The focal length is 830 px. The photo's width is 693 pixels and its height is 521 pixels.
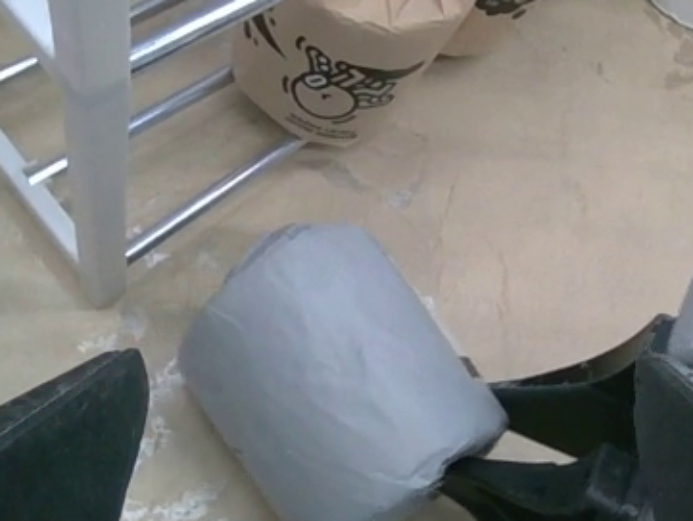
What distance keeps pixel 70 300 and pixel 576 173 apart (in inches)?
12.31

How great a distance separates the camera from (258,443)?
1.087 feet

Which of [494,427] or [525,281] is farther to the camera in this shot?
[525,281]

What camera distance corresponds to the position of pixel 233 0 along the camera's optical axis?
280 millimetres

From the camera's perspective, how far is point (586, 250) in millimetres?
507

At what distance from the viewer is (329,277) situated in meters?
0.34

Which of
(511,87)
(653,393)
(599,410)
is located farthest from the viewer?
(511,87)

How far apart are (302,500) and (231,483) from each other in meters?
0.10

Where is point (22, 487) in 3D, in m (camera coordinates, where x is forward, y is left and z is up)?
(0.107, 0.040, -0.028)

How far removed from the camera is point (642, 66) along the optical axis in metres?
0.58

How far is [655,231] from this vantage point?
525mm

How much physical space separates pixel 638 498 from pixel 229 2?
0.22 m

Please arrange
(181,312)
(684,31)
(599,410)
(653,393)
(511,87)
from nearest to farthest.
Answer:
(653,393)
(599,410)
(181,312)
(511,87)
(684,31)

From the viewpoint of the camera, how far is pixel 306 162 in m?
0.48

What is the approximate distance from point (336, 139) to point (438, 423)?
0.18 m

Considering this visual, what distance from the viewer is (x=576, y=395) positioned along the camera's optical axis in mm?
332

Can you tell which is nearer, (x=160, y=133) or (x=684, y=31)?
(x=160, y=133)

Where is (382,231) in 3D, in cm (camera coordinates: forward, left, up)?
(47.9, -2.2, 1.7)

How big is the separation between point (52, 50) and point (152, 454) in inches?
8.52

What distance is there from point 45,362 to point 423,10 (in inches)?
9.54

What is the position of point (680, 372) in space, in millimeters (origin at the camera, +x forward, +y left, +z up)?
(124, -52, -17)

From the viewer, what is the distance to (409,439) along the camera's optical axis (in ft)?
1.05

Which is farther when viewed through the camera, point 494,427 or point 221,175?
point 221,175
